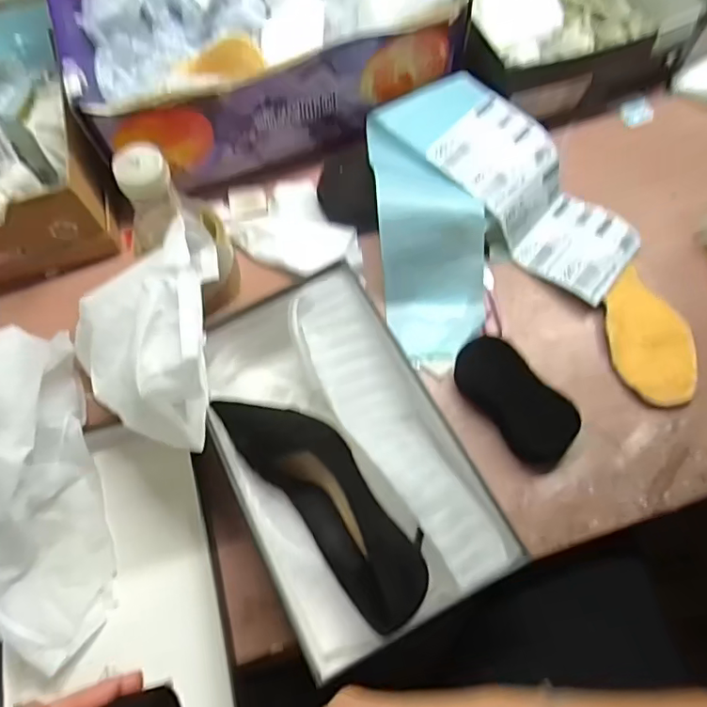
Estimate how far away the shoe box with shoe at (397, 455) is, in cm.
48.0
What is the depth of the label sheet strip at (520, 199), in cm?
58.1
